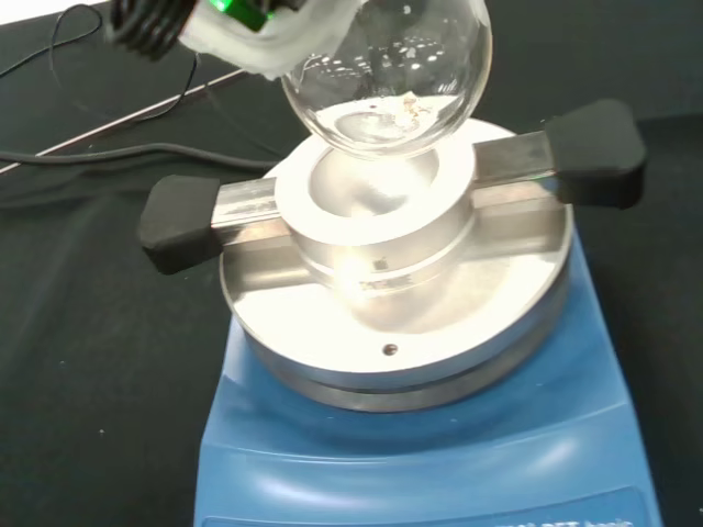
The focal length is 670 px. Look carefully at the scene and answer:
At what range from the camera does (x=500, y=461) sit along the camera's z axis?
0.740 feet

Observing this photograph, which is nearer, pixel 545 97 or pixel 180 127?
pixel 545 97

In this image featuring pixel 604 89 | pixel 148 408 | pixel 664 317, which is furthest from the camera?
pixel 604 89

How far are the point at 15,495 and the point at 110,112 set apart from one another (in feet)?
1.12

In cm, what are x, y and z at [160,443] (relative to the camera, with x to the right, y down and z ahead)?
(-9.7, 9.0, 34.0)

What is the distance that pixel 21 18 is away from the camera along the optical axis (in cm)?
75.6

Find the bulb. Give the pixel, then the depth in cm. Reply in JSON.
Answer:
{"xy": [385, 67], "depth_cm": 21.4}

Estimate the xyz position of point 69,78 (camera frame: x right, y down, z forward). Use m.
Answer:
(-0.265, -0.174, 0.630)

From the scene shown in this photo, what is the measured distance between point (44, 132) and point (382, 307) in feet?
1.46

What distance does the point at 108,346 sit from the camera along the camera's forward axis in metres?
0.39

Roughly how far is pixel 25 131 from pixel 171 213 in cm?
38.8

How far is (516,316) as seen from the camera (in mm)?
229

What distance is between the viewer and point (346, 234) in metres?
0.24

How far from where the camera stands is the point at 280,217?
25.9 cm

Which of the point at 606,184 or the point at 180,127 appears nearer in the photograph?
the point at 606,184

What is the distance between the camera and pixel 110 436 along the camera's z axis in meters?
0.35

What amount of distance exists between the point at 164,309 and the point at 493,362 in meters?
0.23

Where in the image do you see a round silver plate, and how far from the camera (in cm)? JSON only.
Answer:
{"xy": [395, 296], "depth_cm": 24.6}

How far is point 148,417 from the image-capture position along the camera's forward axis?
0.35 meters
